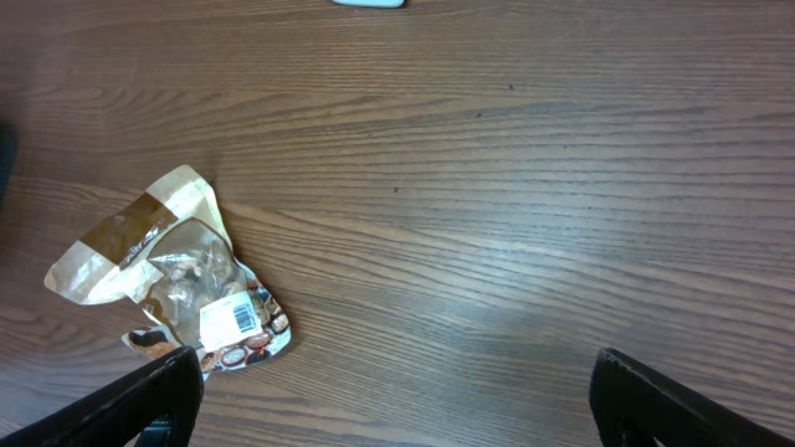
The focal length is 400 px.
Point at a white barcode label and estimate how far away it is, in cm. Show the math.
Pixel: (230, 323)
Endpoints: (200, 331), (254, 311)
Size in pixels = √((254 - 200)² + (331 - 311)²) = 58 px
Real size ≈ 5.1 cm
Depth = focal length × real size / size in pixels = 400 × 5.1 / 58 = 35.2 cm
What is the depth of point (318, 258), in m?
0.38
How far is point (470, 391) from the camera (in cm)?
31.7
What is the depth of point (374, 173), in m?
0.37
